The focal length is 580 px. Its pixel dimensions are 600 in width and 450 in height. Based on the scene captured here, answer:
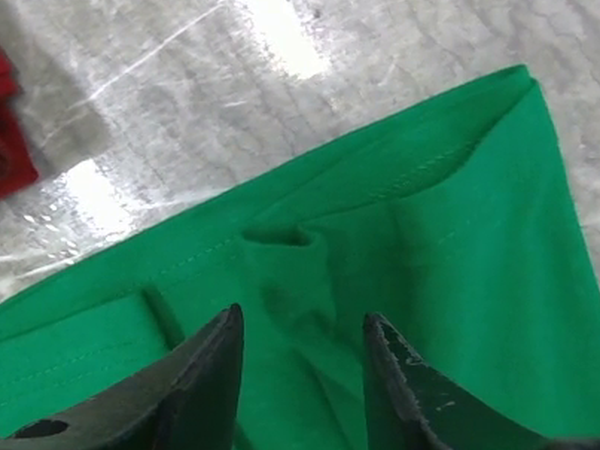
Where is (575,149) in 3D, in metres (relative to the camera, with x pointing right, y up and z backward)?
(0.088, 0.024, -0.183)

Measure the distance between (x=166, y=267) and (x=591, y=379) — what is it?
0.149 m

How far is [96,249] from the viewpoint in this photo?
0.602 ft

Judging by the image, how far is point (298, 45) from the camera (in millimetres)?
175

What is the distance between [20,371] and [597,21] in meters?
0.211

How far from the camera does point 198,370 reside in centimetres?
10.1

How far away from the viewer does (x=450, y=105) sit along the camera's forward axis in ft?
0.584

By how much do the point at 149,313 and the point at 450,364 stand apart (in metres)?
0.098

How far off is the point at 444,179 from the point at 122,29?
0.104 meters

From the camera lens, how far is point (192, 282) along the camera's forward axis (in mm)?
185

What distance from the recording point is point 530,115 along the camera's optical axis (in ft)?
0.582

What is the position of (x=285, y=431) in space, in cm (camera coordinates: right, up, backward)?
(-0.5, -7.0, -19.4)

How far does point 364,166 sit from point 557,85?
6.5cm

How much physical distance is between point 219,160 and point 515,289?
0.103m

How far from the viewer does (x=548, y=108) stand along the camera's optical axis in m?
0.180

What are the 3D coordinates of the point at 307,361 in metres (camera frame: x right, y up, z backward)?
(0.003, -0.045, -0.189)

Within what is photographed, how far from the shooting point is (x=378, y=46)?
175 mm

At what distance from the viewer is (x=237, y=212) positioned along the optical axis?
18.1 centimetres
